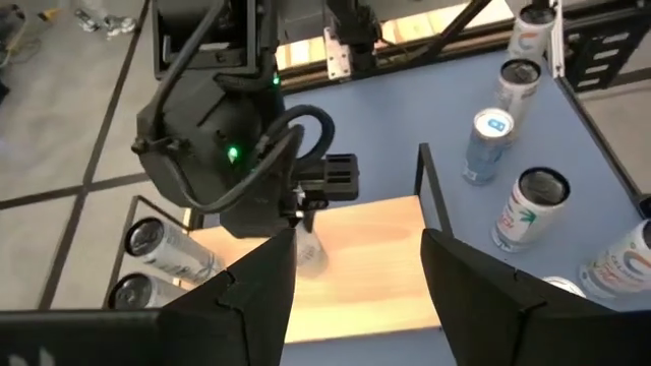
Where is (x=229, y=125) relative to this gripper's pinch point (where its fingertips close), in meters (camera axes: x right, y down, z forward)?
(-0.076, -0.060, 0.110)

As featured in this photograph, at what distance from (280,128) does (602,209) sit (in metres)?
0.544

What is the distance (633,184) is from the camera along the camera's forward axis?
0.517 meters

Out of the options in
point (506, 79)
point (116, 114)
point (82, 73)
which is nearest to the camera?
point (506, 79)

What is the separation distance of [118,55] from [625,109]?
3530 millimetres

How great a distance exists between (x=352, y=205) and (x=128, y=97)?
2.474 m

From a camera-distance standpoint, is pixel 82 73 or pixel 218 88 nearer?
pixel 218 88

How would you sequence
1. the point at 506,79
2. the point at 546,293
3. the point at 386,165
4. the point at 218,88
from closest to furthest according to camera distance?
the point at 546,293
the point at 218,88
the point at 506,79
the point at 386,165

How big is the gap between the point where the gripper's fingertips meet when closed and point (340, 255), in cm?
43.8

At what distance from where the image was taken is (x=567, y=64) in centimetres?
79.9

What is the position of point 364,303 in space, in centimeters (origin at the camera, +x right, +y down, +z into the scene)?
(5.4, 17.4, 49.1)

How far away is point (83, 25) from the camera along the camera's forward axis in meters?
3.096

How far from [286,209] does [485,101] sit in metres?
0.561

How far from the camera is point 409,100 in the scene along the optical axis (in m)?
0.716

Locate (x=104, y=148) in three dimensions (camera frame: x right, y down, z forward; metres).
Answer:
(-1.463, -0.248, 2.129)

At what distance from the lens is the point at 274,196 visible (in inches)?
10.56

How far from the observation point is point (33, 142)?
2299 mm

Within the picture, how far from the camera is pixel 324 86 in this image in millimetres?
791

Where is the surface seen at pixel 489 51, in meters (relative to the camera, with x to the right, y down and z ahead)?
(0.365, -0.307, 0.739)

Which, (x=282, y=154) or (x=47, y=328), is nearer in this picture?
(x=47, y=328)

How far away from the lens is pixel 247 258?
82 mm

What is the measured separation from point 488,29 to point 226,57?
2.357ft

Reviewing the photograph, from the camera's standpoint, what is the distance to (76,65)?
2778 millimetres

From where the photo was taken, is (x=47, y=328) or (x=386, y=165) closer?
(x=47, y=328)

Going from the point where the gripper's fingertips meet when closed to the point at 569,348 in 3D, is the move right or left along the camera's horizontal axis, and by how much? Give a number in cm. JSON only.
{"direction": "right", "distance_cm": 2.6}

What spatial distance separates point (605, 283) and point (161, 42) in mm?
551

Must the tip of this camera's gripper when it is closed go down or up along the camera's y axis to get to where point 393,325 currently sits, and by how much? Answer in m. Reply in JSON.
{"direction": "down", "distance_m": 0.178}
